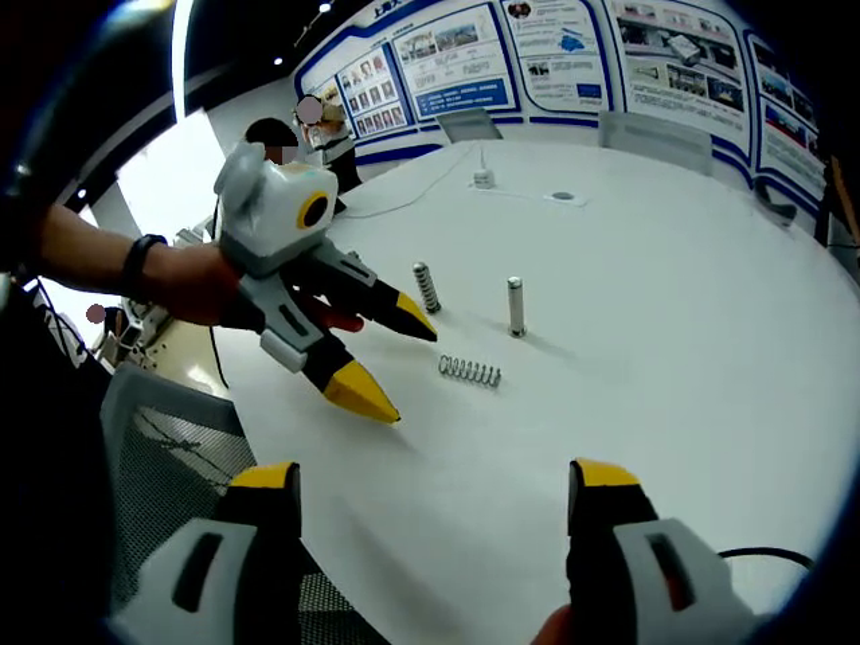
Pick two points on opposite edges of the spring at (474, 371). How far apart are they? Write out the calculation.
True size ≈ 5.6 cm
Endpoints: (438, 362), (500, 378)
Size in pixels = sqrt((500 - 438)^2 + (378 - 362)^2) = 64 px
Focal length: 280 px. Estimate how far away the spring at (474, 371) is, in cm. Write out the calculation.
Depth = focal length * true size / size in pixels = 280 * 5.6 / 64 = 24.5 cm
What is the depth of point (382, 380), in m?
0.251
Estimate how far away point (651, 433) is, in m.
0.152
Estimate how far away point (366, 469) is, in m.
0.194
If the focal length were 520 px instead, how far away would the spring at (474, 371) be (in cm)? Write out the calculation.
Depth = focal length * true size / size in pixels = 520 * 5.6 / 64 = 45.5 cm
